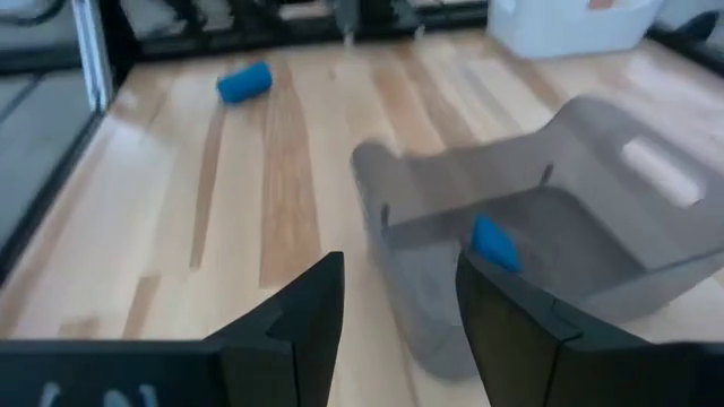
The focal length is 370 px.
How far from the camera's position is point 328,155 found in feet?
1.179

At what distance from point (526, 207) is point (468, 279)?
9.14 inches

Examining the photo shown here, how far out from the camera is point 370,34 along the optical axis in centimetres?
53.5

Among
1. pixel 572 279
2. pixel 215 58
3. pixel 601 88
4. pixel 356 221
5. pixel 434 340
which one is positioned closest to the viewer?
pixel 434 340

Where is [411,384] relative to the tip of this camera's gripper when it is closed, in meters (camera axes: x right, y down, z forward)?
(0.015, 0.084, 0.100)

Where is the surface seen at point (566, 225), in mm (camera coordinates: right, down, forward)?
(155, 16, 285)

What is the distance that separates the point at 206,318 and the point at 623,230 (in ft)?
1.008

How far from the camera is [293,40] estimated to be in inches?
20.85

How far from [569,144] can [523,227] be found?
0.071 metres

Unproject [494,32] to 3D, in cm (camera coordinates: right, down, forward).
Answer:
(18.7, -25.4, 53.3)

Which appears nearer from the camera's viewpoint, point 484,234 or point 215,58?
point 484,234

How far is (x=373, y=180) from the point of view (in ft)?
0.756

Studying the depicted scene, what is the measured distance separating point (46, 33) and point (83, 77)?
0.144 m

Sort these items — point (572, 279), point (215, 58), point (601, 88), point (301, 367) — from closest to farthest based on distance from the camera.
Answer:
1. point (301, 367)
2. point (572, 279)
3. point (601, 88)
4. point (215, 58)

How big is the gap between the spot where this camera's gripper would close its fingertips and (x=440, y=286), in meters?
0.153

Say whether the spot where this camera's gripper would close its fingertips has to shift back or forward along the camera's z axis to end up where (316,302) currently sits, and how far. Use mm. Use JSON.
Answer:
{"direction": "back", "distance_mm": 37}

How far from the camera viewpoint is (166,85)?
476 millimetres

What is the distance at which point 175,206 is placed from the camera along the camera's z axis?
31.8 centimetres

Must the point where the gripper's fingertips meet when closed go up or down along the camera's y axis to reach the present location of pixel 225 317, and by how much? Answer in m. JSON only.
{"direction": "down", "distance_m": 0.056}

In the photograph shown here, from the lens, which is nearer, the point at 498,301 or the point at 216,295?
the point at 498,301

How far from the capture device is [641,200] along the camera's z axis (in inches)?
10.13

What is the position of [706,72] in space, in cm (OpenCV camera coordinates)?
(41.3, -16.2, 44.2)

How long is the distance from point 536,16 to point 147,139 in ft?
1.555

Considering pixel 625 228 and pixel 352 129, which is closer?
pixel 625 228

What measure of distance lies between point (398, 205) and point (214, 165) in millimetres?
189

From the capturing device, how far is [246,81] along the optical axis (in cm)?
42.5

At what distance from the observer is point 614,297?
7.06 inches
